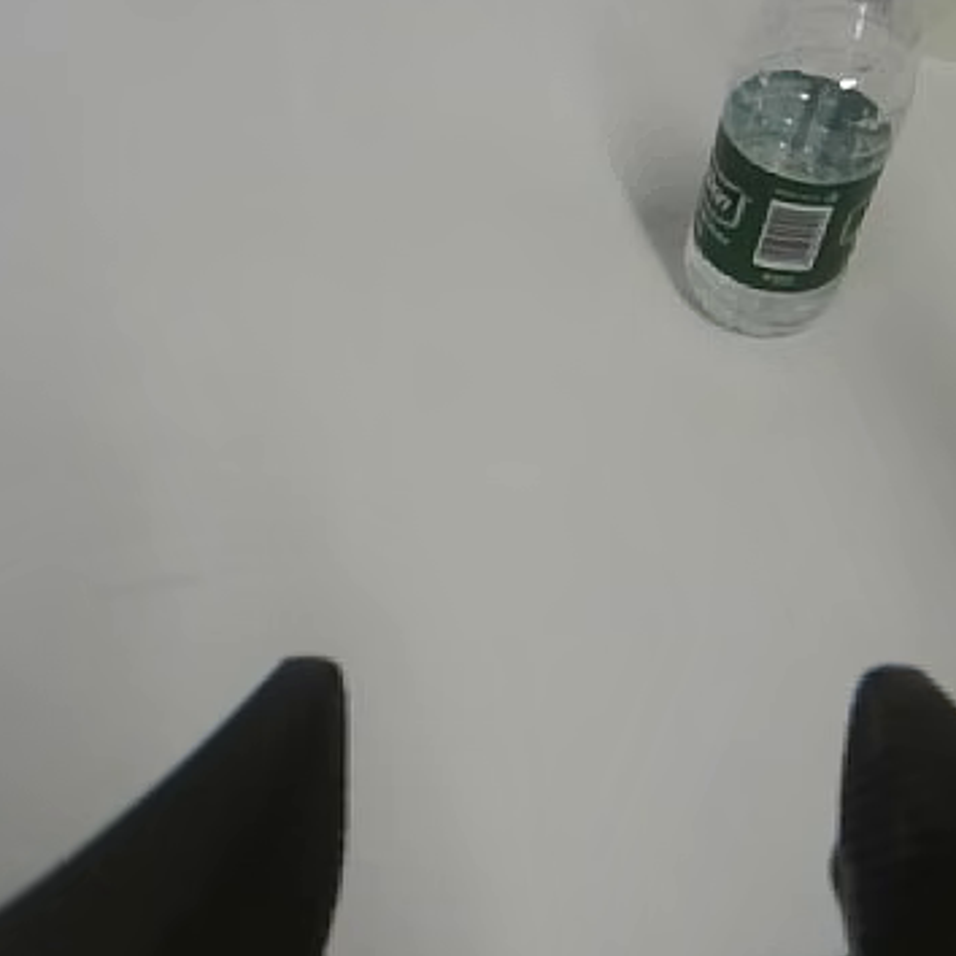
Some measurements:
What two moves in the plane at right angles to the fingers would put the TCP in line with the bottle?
Right by 64 millimetres, then up by 15 millimetres

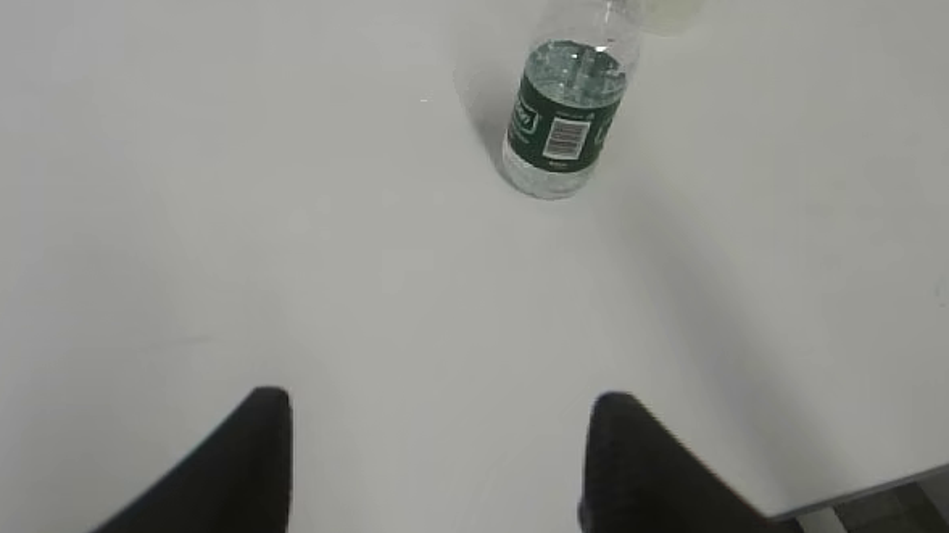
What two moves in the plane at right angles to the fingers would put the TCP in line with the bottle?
Right by 68 millimetres, then up by 9 millimetres

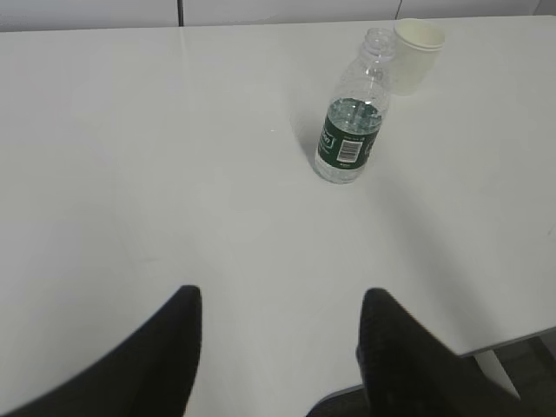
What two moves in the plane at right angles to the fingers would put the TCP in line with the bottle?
Right by 68 millimetres, then up by 10 millimetres

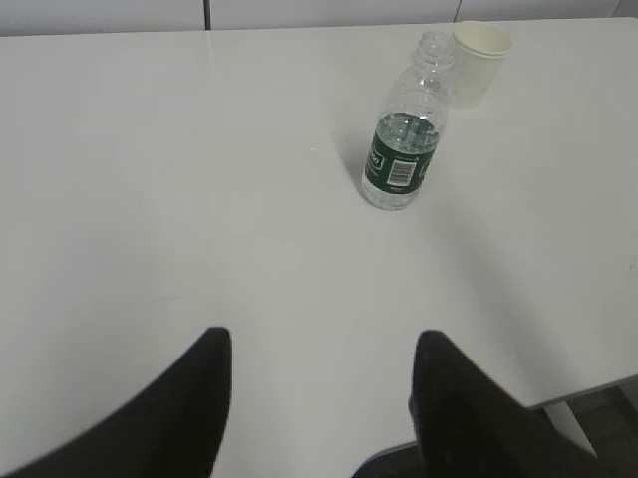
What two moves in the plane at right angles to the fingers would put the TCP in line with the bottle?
Right by 68 millimetres, then up by 9 millimetres

